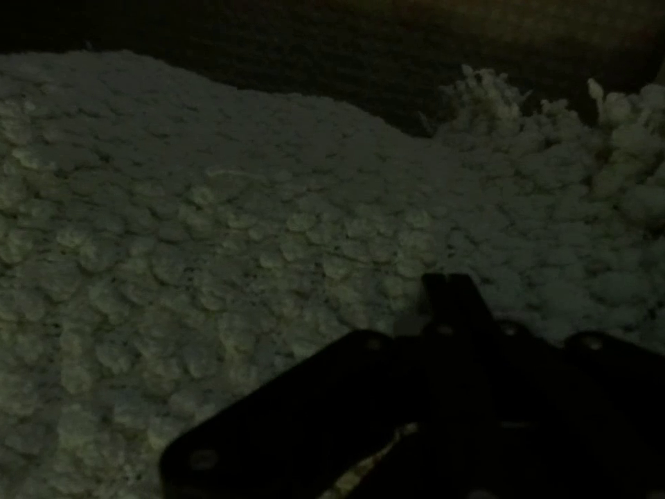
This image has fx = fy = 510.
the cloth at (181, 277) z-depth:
0.16 meters
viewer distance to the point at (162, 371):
0.14 meters
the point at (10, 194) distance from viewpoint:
0.17 meters
